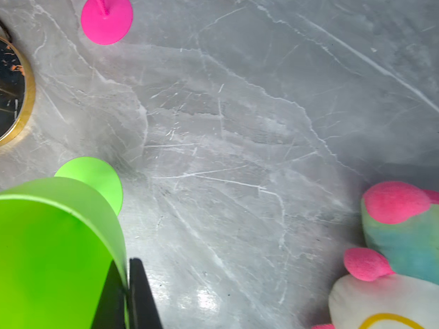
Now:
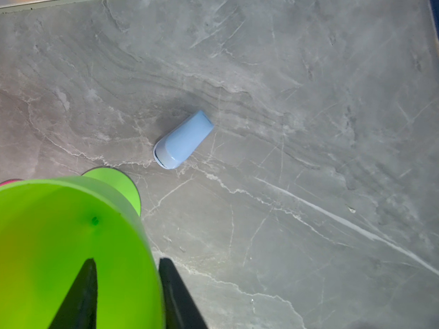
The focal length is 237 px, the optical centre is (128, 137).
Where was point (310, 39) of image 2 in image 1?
out of view
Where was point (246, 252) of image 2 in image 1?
[277, 66]
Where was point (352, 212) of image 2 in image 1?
[373, 51]
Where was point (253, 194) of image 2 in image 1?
[292, 26]
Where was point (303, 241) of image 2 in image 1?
[326, 66]
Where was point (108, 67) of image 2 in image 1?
out of view
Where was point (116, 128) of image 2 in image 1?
out of view
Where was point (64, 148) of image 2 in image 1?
out of view
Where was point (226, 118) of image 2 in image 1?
out of view
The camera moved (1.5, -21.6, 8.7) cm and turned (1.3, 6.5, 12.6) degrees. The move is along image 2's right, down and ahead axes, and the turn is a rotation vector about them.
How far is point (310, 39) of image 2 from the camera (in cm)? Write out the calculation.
In image 1: out of view, so can't triangulate
Depth ≈ 24.7 cm
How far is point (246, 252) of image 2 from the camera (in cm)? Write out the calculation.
In image 1: (277, 66)
Lens distortion: small, but non-square pixels can throw off triangulation
Depth ≈ 23.3 cm
